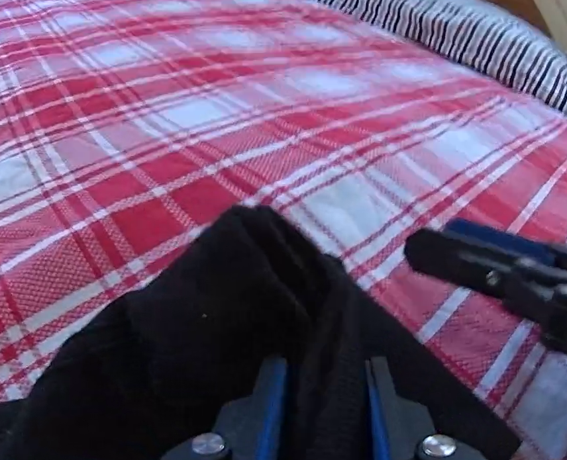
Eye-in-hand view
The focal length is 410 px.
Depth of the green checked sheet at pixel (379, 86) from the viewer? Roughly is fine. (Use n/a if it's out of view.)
n/a

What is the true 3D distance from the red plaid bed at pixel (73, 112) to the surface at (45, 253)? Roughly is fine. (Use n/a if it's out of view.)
0.16 m.

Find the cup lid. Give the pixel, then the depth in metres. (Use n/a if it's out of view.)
n/a

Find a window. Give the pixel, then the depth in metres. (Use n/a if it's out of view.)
n/a

